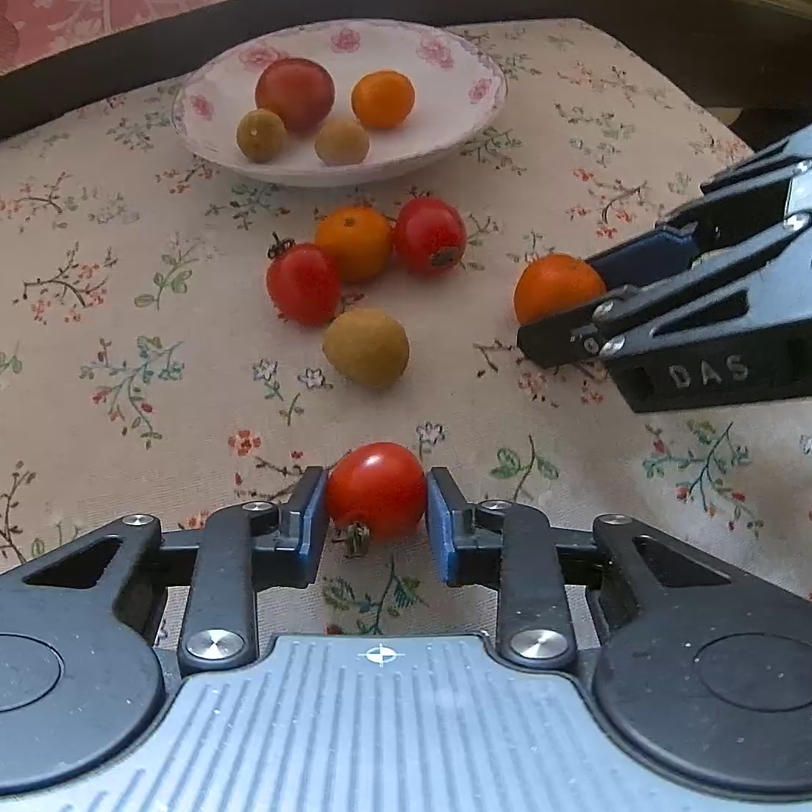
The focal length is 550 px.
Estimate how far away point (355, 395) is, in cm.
19.2
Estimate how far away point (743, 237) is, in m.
0.153
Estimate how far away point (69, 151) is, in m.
0.300
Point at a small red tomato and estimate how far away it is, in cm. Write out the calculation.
Pixel: (374, 488)
Edges: (361, 445), (391, 540)
Span in the image = √((391 - 361)² + (540 - 445)²) = 100 px
Physical span ≈ 2.6 cm
Depth = focal length · physical span / span in the image = 550 · 2.6 / 100 = 14.3 cm
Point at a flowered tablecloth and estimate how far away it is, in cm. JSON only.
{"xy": [15, 315], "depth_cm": 21.9}
